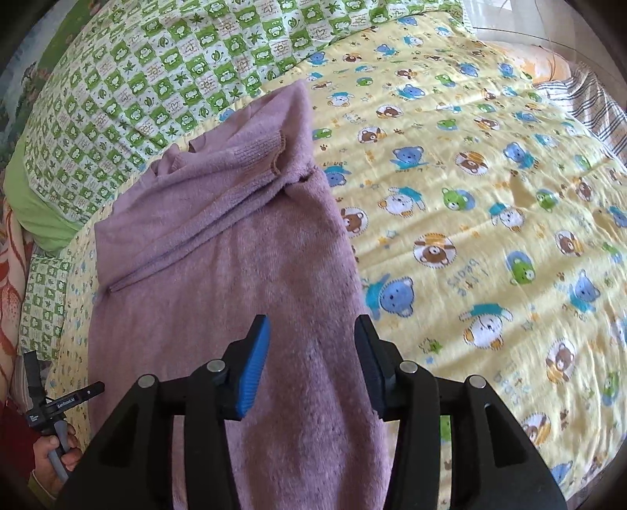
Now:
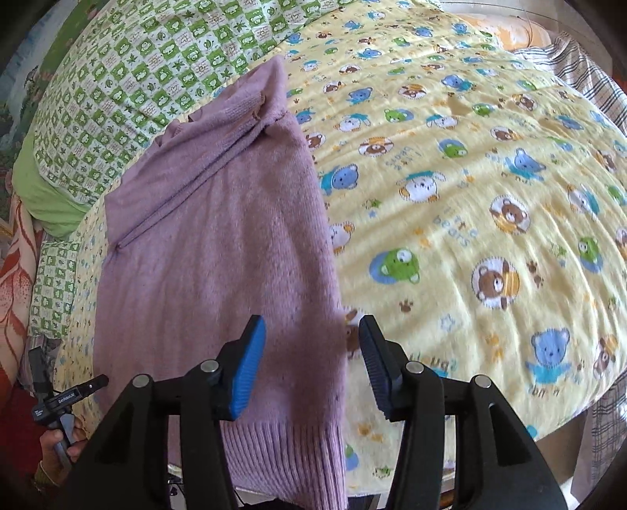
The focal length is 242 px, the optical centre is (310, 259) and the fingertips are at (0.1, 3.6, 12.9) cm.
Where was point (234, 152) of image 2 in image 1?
[245, 212]
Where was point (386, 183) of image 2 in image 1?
[448, 315]
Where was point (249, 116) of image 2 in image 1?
[265, 168]
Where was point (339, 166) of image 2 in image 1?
[390, 276]
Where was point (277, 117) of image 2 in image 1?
[303, 174]
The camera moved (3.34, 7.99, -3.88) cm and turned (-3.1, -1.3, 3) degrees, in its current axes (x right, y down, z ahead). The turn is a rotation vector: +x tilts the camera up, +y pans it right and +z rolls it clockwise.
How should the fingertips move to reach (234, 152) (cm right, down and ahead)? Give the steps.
Same point in image 1: (245, 212)
Lens distortion: too large to triangulate
Estimated depth: about 28.3 cm
Right of the camera: about -9.9 cm
Down from the camera: about -13.9 cm
From the fingertips = (right, down, depth) - fingertips = (-9.9, -13.9, 28.3) - (0.1, 3.6, 12.9) = (-10.0, -17.5, 15.4) cm
Between the fingers? no
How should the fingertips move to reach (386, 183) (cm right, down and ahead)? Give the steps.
Same point in image 1: (448, 315)
Lens distortion: too large to triangulate
Estimated depth: about 16.7 cm
Right of the camera: about 5.6 cm
Down from the camera: about -5.6 cm
From the fingertips = (right, down, depth) - fingertips = (5.6, -5.6, 16.7) - (0.1, 3.6, 12.9) = (5.5, -9.2, 3.8) cm
Between the fingers? no
